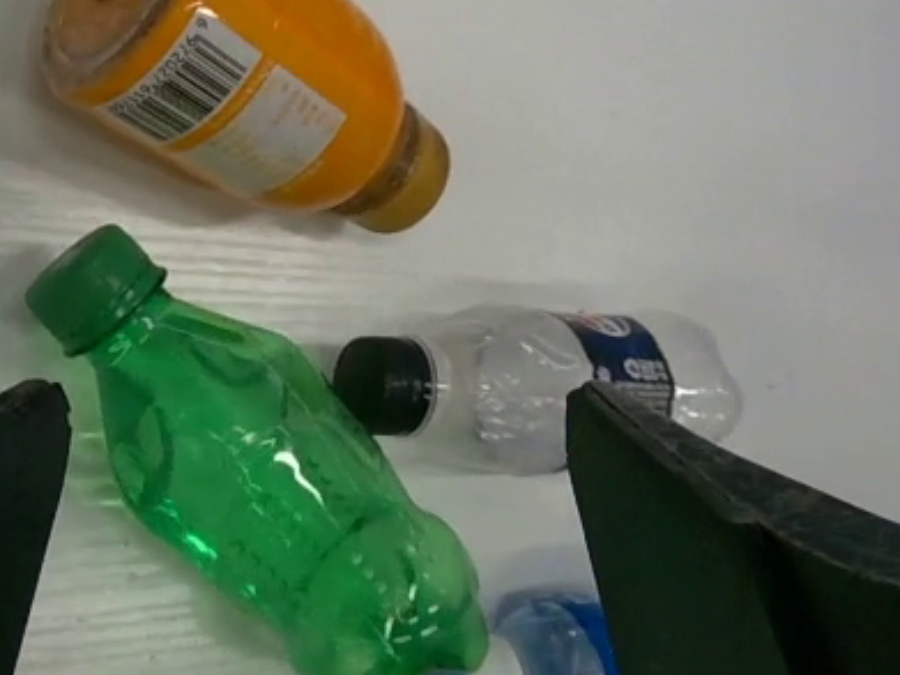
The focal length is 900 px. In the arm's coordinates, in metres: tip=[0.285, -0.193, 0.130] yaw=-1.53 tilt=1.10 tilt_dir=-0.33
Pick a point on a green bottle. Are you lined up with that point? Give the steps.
Green bottle: pixel (265, 510)
Where the gripper would land if it went straight down: (122, 399)
Error right in the picture ~ 0.035 m
Error up in the picture ~ -0.028 m
Picture right, in the arm's axes = (cos(yaw), sin(yaw)) = (cos(-1.53), sin(-1.53)) = (0.041, -0.999)
Picture up, in the arm's axes = (-sin(yaw), cos(yaw)) = (0.999, 0.041)
Move = error right * picture right + error up * picture up = 0.035 * (0.041, -0.999) + (-0.028) * (0.999, 0.041) = (-0.027, -0.036) m
New position = tip + move = (0.285, -0.193) + (-0.027, -0.036) = (0.258, -0.229) m
Length of the move = sqrt((-0.027)**2 + (-0.036)**2) = 0.045 m
Lined up (within 0.02 m)? 0.045 >= 0.02, so no
